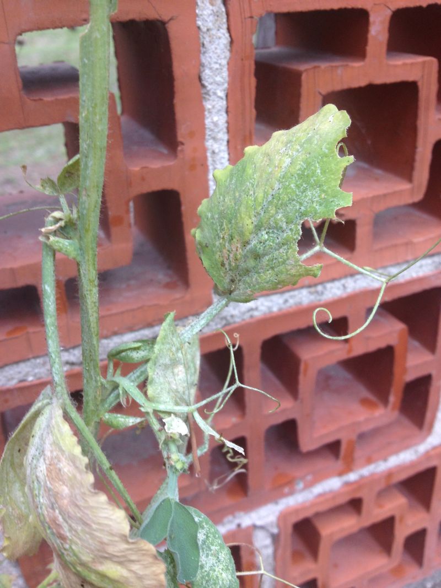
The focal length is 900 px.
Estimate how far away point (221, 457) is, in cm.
41.5
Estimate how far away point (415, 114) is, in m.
0.361
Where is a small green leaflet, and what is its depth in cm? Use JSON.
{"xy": [272, 206], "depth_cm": 21.6}
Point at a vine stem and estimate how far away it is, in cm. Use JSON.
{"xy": [60, 376], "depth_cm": 21.6}
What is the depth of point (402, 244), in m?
0.384
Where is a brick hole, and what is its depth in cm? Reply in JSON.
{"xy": [146, 93], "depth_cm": 34.0}
